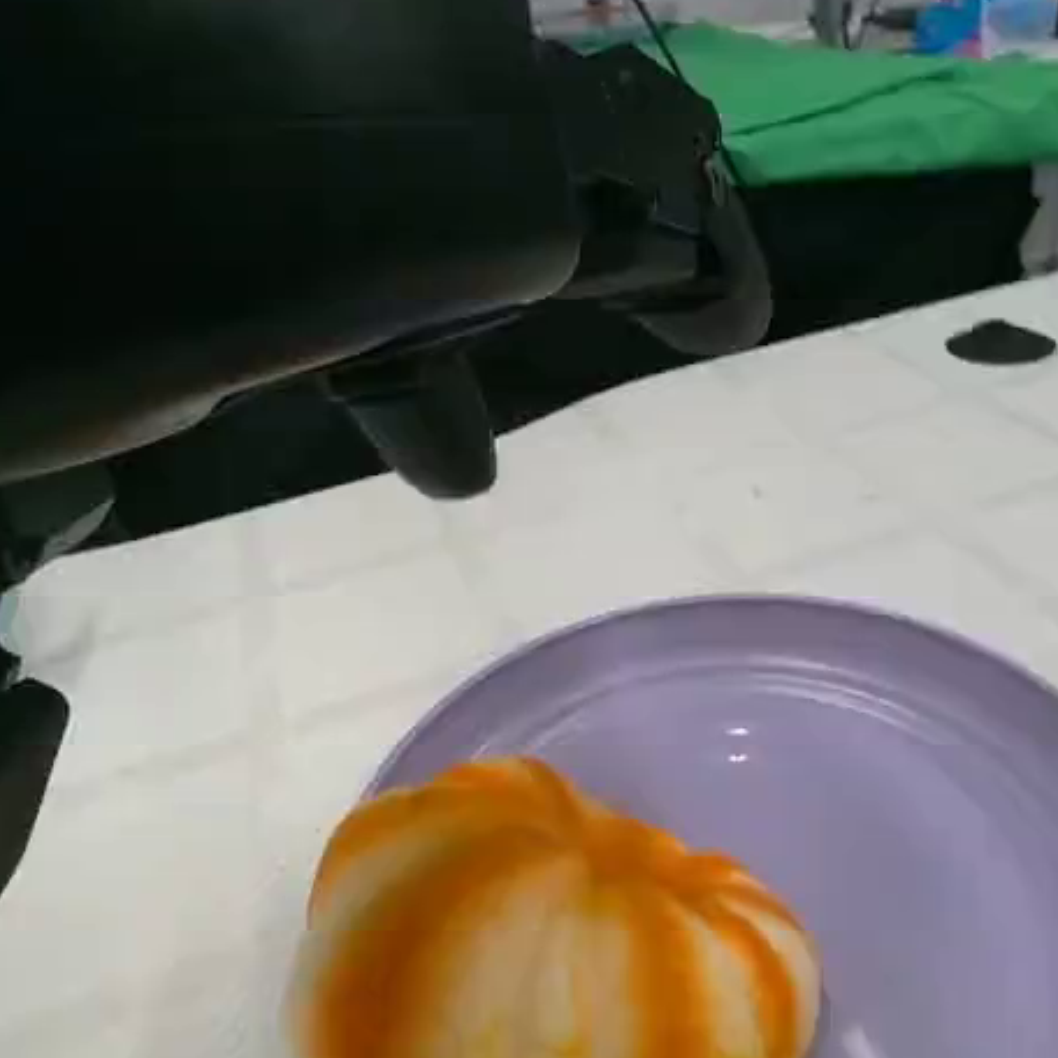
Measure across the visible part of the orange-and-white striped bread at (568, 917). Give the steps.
Physical size ≈ 9.9 cm
Edge pixels: (309, 917), (794, 917)
Apparent size = 794 - 309 = 485 px
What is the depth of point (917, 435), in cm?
44.2
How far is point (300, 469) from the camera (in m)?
0.61
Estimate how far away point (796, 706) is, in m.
0.28
